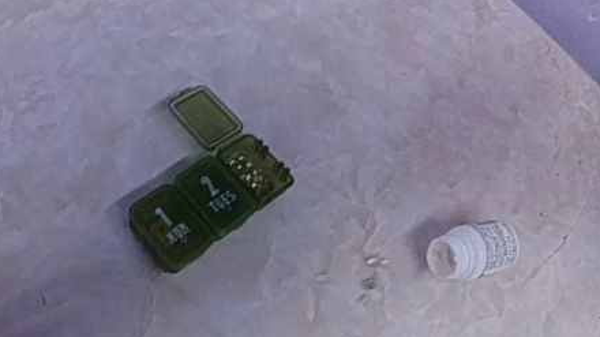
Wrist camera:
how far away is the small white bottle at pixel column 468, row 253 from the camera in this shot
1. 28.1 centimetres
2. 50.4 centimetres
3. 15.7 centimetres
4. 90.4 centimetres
1
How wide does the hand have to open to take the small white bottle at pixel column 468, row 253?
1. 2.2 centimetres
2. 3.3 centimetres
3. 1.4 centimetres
2
